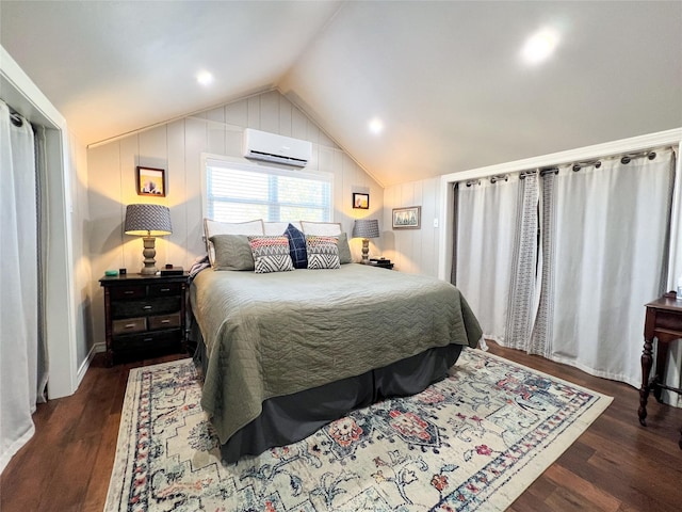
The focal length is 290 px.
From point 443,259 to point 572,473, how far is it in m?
2.48

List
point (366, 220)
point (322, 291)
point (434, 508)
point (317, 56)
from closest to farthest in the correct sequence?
point (434, 508), point (322, 291), point (317, 56), point (366, 220)

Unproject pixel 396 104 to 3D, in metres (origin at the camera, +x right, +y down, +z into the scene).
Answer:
(0.56, -1.53, 2.90)

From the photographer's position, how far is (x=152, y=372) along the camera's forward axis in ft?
7.53

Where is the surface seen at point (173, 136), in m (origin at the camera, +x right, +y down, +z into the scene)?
(-1.74, -1.24, 2.98)

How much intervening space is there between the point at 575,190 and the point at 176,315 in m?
3.74

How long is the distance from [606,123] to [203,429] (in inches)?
135

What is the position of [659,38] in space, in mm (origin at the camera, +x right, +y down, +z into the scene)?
(1777, -1212, 1611)

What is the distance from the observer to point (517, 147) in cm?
272

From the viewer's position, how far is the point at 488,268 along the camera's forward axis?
3.24 metres

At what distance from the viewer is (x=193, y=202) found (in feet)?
10.2

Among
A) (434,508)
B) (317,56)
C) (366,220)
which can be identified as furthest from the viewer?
(366,220)

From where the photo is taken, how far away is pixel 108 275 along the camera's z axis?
2.51m

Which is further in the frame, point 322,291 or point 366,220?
point 366,220

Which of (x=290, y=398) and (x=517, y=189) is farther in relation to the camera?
(x=517, y=189)

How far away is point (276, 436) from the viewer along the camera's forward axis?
4.89 feet

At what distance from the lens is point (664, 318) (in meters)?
1.70

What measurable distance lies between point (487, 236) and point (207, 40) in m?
3.11

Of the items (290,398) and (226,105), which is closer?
(290,398)

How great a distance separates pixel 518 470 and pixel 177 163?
362 cm

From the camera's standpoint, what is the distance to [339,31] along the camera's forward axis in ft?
8.14

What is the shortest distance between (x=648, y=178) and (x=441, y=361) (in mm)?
2052

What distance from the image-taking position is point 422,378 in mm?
2072
